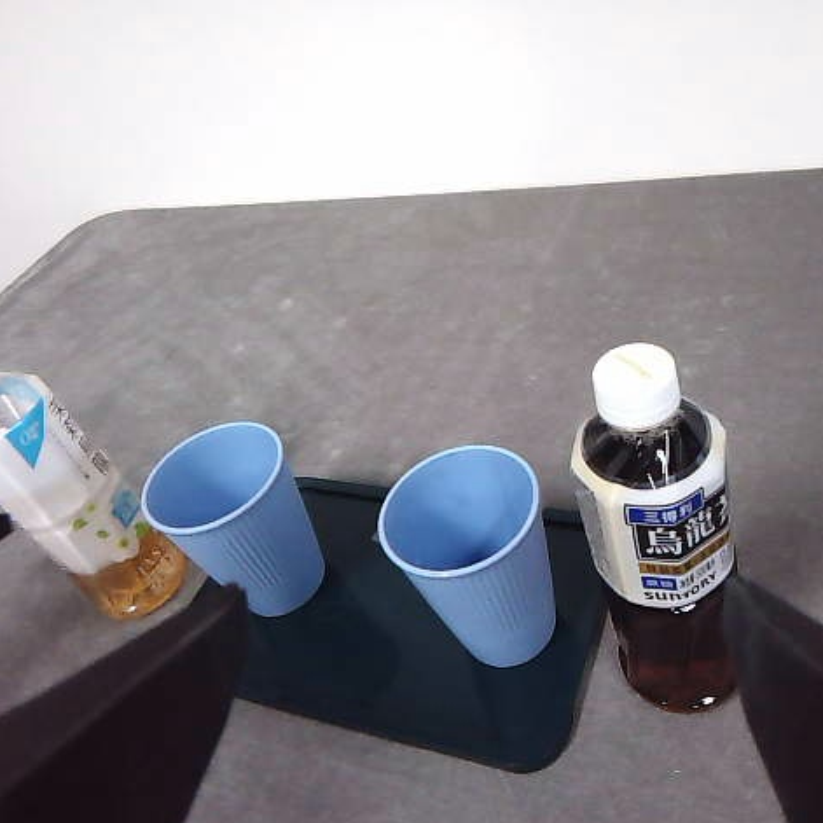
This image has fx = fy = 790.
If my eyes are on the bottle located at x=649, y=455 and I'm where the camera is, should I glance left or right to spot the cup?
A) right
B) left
B
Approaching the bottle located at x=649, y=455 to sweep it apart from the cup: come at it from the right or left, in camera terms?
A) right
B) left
B
